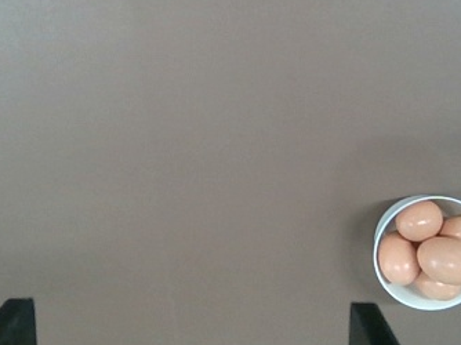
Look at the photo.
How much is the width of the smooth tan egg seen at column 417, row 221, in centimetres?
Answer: Roughly 4.7 cm
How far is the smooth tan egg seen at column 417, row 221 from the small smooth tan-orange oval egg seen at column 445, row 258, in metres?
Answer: Roughly 0.042 m
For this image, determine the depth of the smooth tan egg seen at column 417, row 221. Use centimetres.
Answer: Roughly 52.0 cm
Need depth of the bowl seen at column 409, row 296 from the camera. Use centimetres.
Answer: Roughly 53.8 cm
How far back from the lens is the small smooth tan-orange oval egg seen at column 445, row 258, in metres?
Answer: Roughly 0.502 m
